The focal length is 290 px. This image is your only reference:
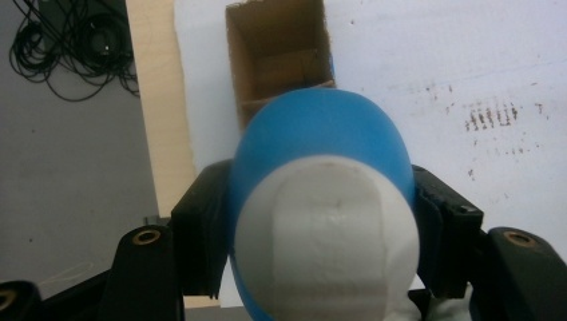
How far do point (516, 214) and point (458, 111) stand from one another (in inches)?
6.72

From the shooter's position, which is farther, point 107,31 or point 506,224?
point 107,31

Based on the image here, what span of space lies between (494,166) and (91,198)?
1.396 metres

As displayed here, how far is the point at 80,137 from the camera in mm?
1230

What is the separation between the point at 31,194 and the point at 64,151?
0.252 metres

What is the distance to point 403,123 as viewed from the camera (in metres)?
0.430

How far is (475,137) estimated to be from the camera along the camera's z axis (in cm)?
41.9

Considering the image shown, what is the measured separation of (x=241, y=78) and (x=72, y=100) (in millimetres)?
1255

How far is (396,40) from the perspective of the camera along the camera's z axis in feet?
1.406

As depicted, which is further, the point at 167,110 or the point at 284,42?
the point at 167,110

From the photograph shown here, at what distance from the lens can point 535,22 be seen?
1.333 feet

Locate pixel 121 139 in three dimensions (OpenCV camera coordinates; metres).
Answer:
(-0.679, -0.088, 1.205)

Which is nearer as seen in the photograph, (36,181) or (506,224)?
(506,224)

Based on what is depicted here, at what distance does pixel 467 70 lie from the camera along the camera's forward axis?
418mm

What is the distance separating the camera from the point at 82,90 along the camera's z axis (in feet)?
4.011

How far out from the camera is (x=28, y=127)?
4.144 feet

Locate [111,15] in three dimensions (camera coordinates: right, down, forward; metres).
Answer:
(-0.697, -0.589, 1.165)

